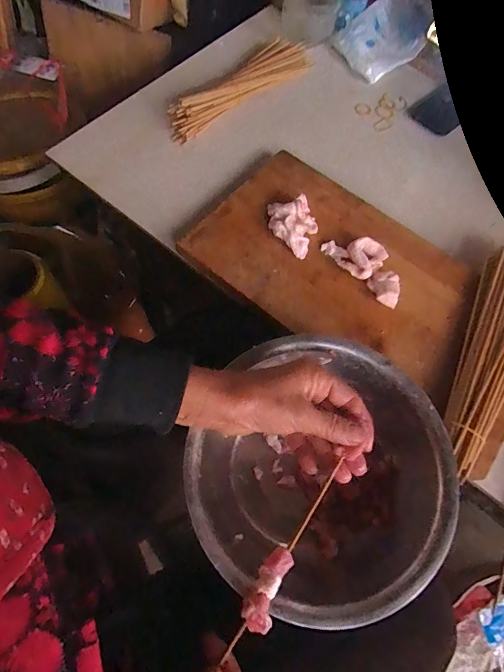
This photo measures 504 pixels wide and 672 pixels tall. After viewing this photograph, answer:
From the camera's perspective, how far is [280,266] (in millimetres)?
452

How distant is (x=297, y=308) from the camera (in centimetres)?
44.0

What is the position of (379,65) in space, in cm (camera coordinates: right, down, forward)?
(19.6, -41.5, 60.7)

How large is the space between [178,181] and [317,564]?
0.466 metres

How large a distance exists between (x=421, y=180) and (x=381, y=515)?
0.429 metres

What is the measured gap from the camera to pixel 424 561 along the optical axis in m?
0.313

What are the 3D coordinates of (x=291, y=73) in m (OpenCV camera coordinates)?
(0.058, -0.392, 0.587)

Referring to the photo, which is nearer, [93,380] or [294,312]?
[93,380]

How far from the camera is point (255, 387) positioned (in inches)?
11.49

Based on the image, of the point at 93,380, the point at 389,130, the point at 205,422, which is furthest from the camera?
the point at 389,130

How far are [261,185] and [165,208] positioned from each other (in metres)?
0.125

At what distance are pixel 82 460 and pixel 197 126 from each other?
17.43 inches

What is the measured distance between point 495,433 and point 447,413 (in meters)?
0.058

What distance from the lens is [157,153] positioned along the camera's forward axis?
0.529 metres

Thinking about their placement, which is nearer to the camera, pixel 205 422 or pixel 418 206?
pixel 205 422

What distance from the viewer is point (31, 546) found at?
205 mm

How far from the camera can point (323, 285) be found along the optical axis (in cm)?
44.9

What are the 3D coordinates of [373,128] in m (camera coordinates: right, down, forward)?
(0.177, -0.300, 0.574)

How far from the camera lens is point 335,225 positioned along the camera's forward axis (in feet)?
1.574

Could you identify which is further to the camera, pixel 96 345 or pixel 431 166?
pixel 431 166

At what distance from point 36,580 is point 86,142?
0.515 m

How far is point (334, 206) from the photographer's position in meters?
0.491

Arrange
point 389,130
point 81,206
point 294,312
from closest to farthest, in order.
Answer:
point 294,312 → point 389,130 → point 81,206
